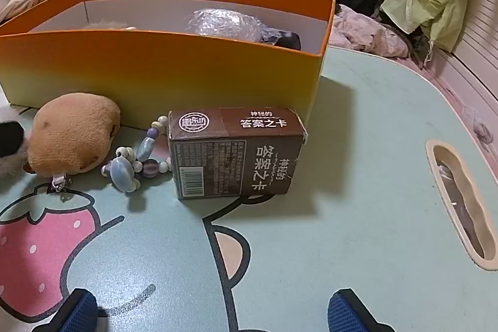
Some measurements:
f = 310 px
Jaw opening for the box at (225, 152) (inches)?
Just about 2.2 inches.

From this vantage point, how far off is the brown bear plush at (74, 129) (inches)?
Estimated at 5.7 inches.

